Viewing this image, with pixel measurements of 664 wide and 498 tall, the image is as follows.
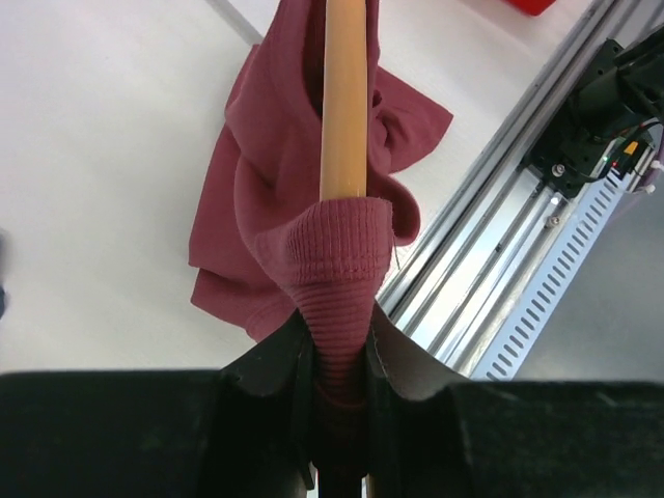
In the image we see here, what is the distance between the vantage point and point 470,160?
0.414 meters

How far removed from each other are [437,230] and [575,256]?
160 mm

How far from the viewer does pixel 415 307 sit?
0.381 meters

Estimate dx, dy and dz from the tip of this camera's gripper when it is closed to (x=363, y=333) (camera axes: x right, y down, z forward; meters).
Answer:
(0.006, 0.001, -0.049)

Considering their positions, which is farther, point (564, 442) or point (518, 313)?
point (518, 313)

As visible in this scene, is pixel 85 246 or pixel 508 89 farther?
pixel 508 89

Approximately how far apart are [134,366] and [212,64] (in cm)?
26.8

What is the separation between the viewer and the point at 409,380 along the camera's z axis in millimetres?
73

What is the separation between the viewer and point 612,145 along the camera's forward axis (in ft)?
1.466

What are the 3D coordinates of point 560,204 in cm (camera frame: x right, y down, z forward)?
(23.9, -4.8, 42.9)

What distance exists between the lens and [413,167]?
39.7cm

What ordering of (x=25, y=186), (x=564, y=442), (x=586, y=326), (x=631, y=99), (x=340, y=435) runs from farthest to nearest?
(x=586, y=326)
(x=631, y=99)
(x=25, y=186)
(x=340, y=435)
(x=564, y=442)

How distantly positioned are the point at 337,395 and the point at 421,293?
29.7 cm

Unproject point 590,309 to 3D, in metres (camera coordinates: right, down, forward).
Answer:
(0.267, 0.063, 0.423)

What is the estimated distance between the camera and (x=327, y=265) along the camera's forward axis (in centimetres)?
9.7

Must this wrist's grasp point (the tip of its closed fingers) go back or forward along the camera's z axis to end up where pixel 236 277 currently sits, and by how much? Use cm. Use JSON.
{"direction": "forward", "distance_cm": 18.4}

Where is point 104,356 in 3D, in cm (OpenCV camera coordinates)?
(-18.3, 8.4, 31.6)

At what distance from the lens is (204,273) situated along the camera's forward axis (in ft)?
1.093

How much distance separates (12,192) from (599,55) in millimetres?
600

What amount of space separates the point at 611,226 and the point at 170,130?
46.2cm

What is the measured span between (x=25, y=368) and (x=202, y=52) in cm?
29.7

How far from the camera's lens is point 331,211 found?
98 millimetres

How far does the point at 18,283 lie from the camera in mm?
308

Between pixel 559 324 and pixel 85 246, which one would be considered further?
pixel 559 324

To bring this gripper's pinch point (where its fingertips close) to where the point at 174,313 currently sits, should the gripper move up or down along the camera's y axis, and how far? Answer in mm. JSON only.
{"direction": "down", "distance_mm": 34}

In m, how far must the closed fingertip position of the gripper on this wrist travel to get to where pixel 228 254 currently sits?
0.204

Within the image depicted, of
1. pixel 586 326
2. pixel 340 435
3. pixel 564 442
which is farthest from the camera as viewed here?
pixel 586 326
